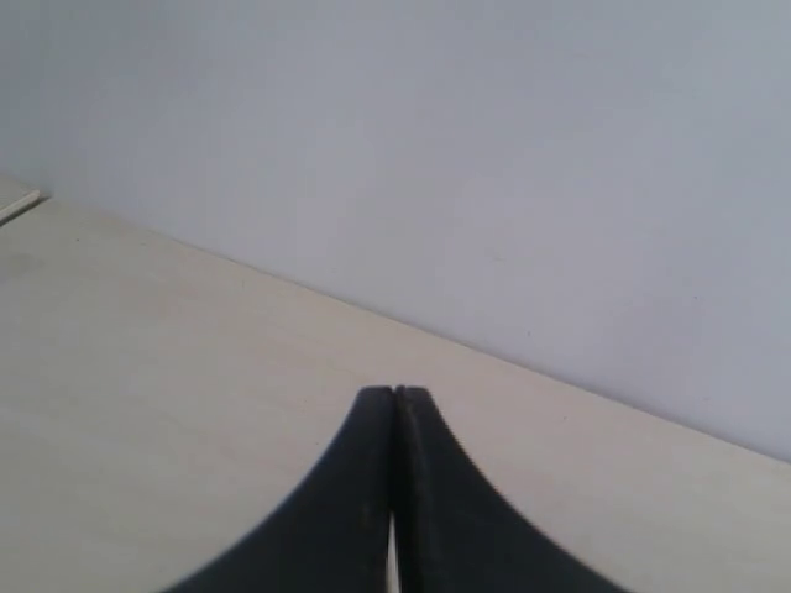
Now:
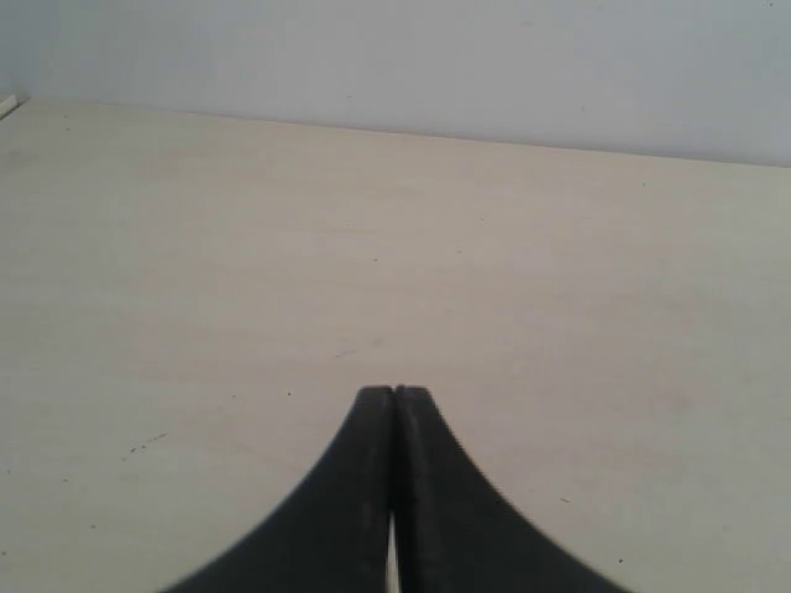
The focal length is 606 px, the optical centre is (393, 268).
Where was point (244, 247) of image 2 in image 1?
[209, 406]
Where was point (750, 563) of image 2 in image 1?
out of view
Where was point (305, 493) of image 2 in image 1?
on the gripper
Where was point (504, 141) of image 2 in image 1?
[461, 339]
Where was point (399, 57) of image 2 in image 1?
[388, 252]
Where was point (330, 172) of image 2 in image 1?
[303, 339]
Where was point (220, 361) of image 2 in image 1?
[162, 529]
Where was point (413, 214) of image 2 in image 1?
hidden
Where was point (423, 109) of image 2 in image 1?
[397, 296]
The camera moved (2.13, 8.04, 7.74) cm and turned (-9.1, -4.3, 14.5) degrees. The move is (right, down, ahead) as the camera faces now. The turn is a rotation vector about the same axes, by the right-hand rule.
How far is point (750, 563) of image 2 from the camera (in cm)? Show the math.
Same point in image 1: out of view, so can't triangulate
Depth ~ 29.2 cm
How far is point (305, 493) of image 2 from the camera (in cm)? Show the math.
Same point in image 1: it moves with the camera, so can't triangulate
Depth ~ 7.9 cm
